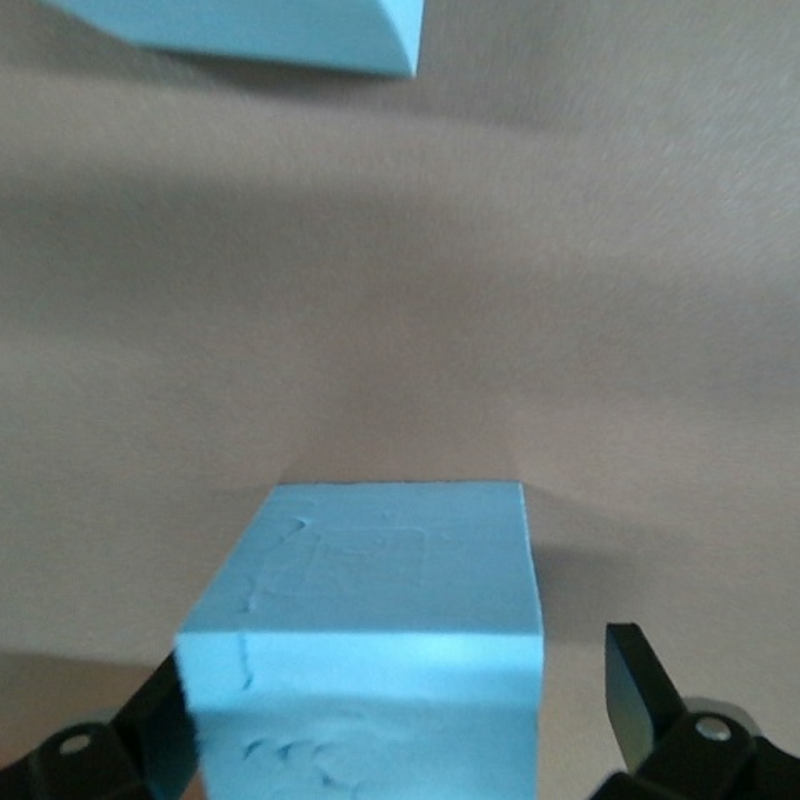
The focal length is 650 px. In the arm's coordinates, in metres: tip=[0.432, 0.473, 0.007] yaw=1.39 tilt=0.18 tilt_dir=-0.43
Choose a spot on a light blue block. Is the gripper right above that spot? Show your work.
Light blue block: pixel (374, 669)
Spot straight below the gripper: (419, 616)
Gap right in the picture: about 0.000 m
Gap up in the picture: about 0.036 m, ignoring height (the point only appears below the landing spot because of the viewpoint)
Picture right, in the arm's axes = (cos(yaw), sin(yaw)) = (cos(1.39), sin(1.39)) = (0.180, 0.984)
Picture up, in the arm's axes = (-sin(yaw), cos(yaw)) = (-0.984, 0.180)
Move = gap right * picture right + gap up * picture up = 0.000 * (0.180, 0.984) + 0.036 * (-0.984, 0.180) = (-0.035, 0.006) m
New position = tip + move = (0.432, 0.473) + (-0.035, 0.006) = (0.397, 0.479) m
Distance to move = sqrt((-0.035)^2 + 0.006^2) = 0.036 m
Lined up (within 0.02 m)? 0.036 >= 0.02, so no
